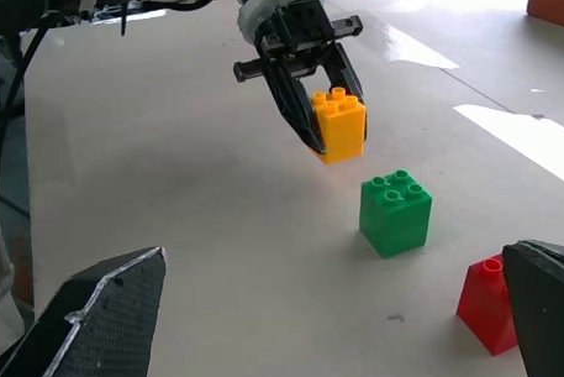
- Need the farther of the red cube at 483,308 and the green cube at 395,205 from the camera.
- The green cube
- Planning a pinch grasp: is the green cube at 395,205 narrower than the 8 cm finger gap? (yes/no)
- Yes
